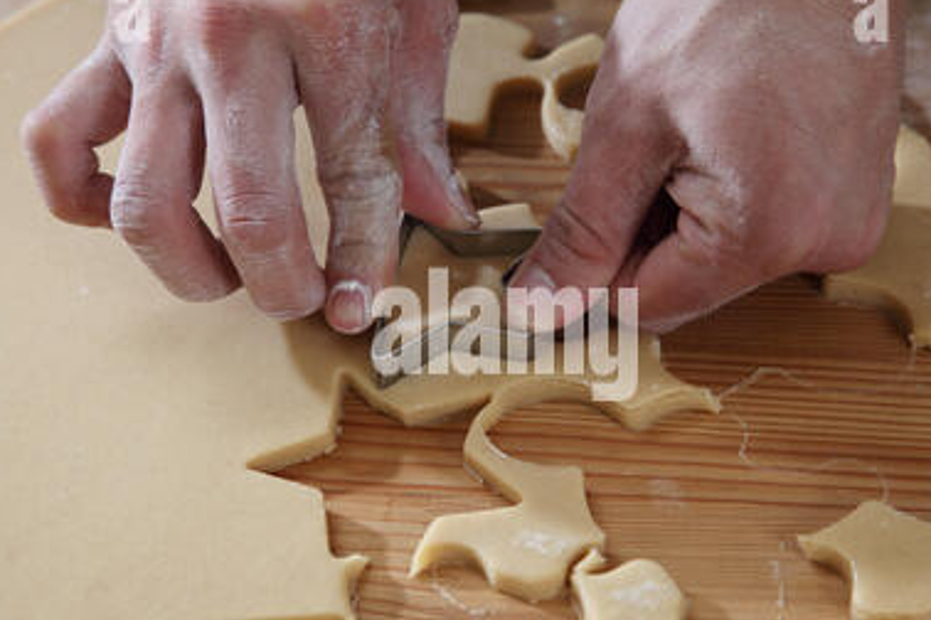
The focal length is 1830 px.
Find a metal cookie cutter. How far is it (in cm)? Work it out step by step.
Pixel: (451, 328)
Opposite edges: (382, 387), (533, 227)
Size in pixels = √((533 - 382)² + (387 - 227)²) = 220 px
Physical size ≈ 5.6 cm
Depth = focal length × physical size / size in pixels = 1830 × 5.6 / 220 = 46.6 cm
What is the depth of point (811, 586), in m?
0.439
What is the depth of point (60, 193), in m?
0.460
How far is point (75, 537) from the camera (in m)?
0.437
